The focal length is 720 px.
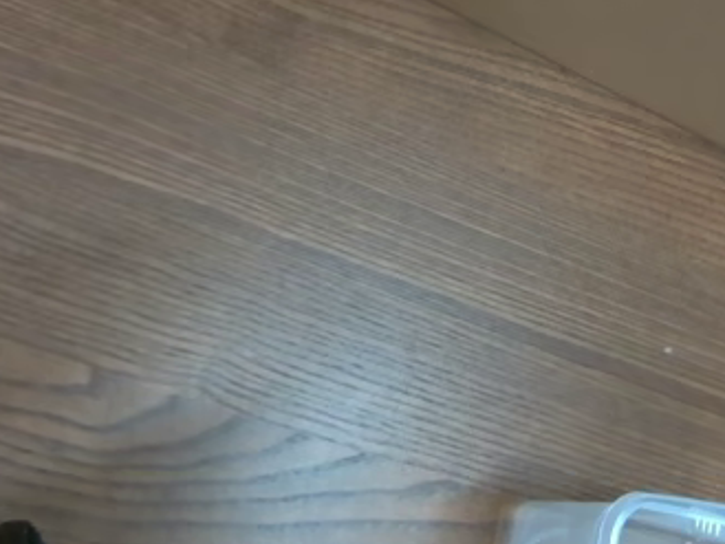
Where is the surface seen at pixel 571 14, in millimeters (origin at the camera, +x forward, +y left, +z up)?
(388, -114, 140)

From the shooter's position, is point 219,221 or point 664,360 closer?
point 219,221

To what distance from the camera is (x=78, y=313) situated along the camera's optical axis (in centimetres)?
32.6

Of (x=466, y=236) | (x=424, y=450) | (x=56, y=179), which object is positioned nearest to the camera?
(x=56, y=179)

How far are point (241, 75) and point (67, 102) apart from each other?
8.4 cm

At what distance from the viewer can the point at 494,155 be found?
408 millimetres

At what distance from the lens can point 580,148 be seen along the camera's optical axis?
42.6 centimetres

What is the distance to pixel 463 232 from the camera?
15.42 inches

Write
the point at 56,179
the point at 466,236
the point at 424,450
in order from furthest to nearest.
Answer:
the point at 466,236 → the point at 424,450 → the point at 56,179

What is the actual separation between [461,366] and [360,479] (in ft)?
0.260

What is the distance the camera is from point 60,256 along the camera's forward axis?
0.329 meters

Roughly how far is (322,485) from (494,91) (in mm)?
241

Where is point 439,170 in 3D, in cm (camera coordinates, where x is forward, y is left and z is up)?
(39.5, -4.3, 5.5)

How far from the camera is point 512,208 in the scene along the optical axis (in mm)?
404

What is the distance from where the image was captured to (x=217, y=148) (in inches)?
14.23

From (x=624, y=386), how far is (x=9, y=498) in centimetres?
31.6

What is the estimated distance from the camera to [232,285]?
0.349 metres

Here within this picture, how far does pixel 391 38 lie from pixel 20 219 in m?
0.213

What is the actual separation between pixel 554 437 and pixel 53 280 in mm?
262

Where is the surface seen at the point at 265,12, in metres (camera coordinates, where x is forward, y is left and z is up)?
(0.385, 0.050, 0.136)

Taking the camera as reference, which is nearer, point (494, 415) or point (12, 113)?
point (12, 113)

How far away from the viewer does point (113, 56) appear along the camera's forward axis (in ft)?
1.170

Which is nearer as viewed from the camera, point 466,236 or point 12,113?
point 12,113
